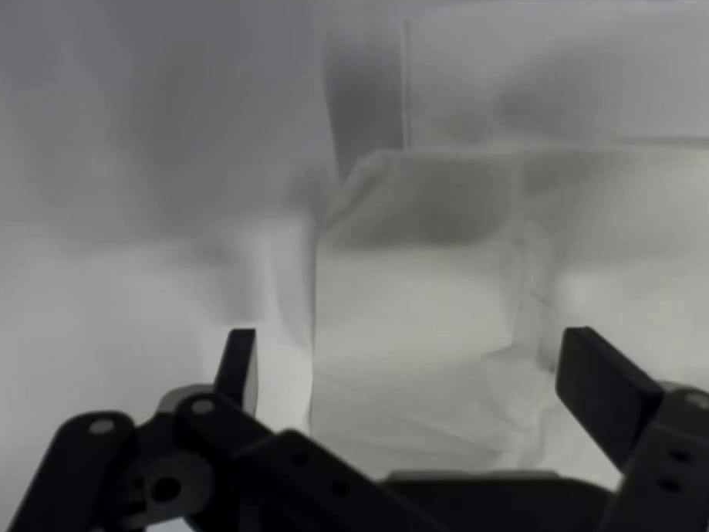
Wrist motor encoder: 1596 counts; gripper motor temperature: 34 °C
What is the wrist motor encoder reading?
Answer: The wrist motor encoder reads 1596 counts.
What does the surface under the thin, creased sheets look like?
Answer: It is a plain, pale whitish-grey surface with soft shadows on it.
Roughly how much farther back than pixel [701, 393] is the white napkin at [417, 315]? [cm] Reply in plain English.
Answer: The white napkin at [417, 315] sits 5 cm further back.
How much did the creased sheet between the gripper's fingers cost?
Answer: I can't tell its price from a photo.
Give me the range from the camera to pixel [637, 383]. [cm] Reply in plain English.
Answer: It's about 13 cm away.
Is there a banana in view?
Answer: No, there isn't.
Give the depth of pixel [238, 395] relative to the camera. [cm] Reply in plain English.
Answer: It's roughly 12 cm from the lens.
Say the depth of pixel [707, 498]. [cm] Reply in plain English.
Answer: That's 9 cm.
